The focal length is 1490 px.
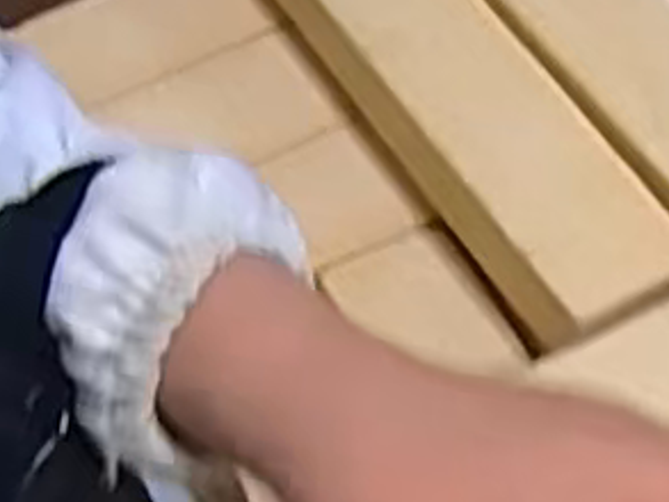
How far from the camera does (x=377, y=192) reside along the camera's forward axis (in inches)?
32.33

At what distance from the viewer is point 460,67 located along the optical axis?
80.5 cm

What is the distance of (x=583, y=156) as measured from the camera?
775 millimetres

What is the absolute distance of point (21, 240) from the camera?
39.4 centimetres

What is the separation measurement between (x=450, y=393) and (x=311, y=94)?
1.745 ft

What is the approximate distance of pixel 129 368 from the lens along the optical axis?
36.3cm

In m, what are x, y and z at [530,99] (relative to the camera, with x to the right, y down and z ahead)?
(0.103, -0.080, 0.791)

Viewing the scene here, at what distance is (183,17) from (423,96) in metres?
0.18

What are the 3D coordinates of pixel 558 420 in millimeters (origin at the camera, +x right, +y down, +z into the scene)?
(48, 36, 328)

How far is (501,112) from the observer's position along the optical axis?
792mm

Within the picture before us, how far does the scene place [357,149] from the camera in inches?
32.73

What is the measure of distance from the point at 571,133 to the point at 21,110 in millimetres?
428

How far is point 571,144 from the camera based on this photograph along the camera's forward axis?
30.62 inches

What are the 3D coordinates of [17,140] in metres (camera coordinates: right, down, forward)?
(-0.087, -0.030, 0.403)

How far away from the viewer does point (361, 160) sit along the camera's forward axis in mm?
828

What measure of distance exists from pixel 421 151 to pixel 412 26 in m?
0.07
